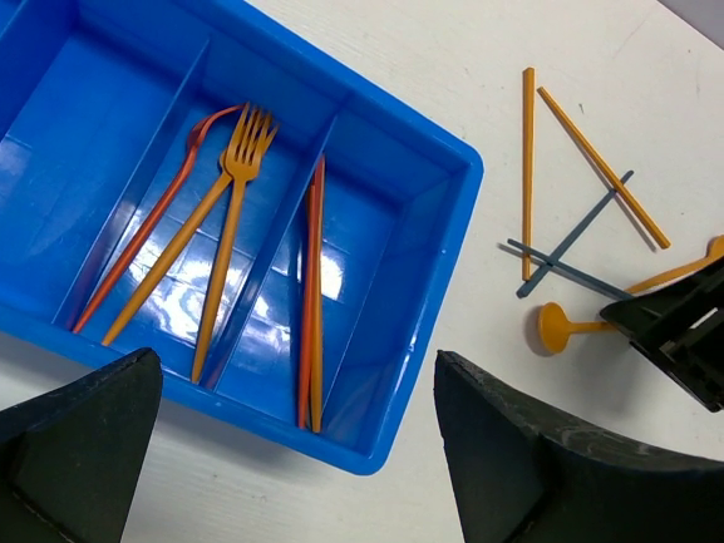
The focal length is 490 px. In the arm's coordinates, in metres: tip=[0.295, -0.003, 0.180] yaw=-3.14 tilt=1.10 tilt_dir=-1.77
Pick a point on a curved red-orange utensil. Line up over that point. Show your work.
Curved red-orange utensil: at (147, 226)
Spot straight below the gripper: (218, 374)
Gap right in the image ≈ -0.040 m
Gap up in the image ≈ 0.089 m
Image right, in the arm's axes = (cos(yaw), sin(yaw)) = (cos(-3.14), sin(-3.14)) = (-1.000, -0.002)
Image up, in the arm's axes = (-sin(yaw), cos(yaw)) = (0.002, -1.000)
Move = gap right × image right + gap up × image up = -0.040 × (-1.000, -0.002) + 0.089 × (0.002, -1.000) = (0.040, -0.089) m
Target = tip + move = (0.295, -0.003) + (0.040, -0.089) = (0.335, -0.092) m
Distance to move = √(0.040² + (-0.089)²) = 0.098 m
Lined up to begin with (within 0.02 m)? 0.098 ≥ 0.02, so no
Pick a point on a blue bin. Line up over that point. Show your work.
Blue bin: at (392, 376)
Spot straight below the gripper: (218, 374)
Gap right in the image ≈ 0.086 m
Gap up in the image ≈ -0.001 m
Image right, in the arm's axes = (cos(yaw), sin(yaw)) = (cos(-3.14), sin(-3.14)) = (-1.000, -0.002)
Image up, in the arm's axes = (-sin(yaw), cos(yaw)) = (0.002, -1.000)
Move = gap right × image right + gap up × image up = 0.086 × (-1.000, -0.002) + (-0.001) × (0.002, -1.000) = (-0.086, 0.001) m
Target = tip + move = (0.295, -0.003) + (-0.086, 0.001) = (0.209, -0.002) m
Distance to move = √((-0.086)² + 0.001²) = 0.086 m
Lined up to begin with (within 0.02 m)? 0.086 ≥ 0.02, so no
